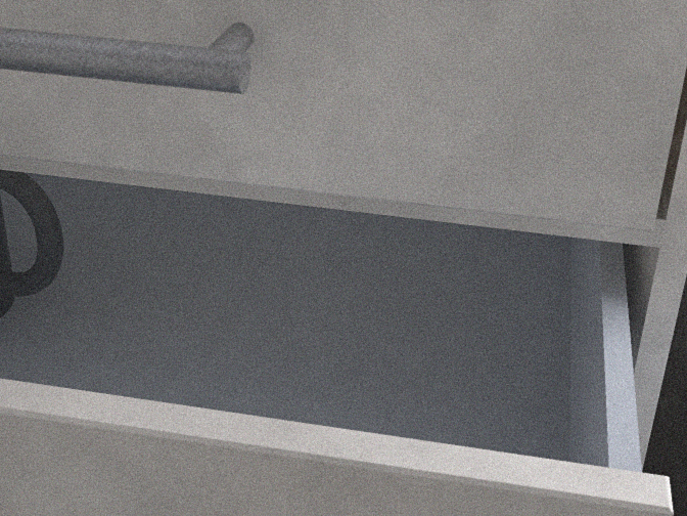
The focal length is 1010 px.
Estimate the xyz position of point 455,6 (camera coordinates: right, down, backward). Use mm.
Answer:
(30, -68, -272)

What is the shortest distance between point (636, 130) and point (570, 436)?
135 millimetres

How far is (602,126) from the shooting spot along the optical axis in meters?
0.280

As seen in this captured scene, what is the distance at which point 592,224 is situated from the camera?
296 millimetres

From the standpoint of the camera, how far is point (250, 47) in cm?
29.0

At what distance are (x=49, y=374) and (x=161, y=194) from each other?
0.163 metres

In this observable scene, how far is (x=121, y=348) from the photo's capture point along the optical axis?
0.415m

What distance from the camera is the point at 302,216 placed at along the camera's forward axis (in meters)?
0.522

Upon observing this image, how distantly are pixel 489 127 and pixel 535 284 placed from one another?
195 millimetres

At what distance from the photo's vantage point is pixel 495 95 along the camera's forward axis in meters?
0.282

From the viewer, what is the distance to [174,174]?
1.035 ft

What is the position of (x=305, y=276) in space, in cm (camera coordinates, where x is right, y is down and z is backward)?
(-1.8, 0.9, -46.9)

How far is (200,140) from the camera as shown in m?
0.308

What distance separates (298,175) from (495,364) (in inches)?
5.78

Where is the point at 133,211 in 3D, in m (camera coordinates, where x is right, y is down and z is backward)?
(-0.108, -0.024, -0.522)

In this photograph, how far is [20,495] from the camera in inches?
9.71

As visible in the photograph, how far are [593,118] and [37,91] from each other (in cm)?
16.7

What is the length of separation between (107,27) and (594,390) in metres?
0.181
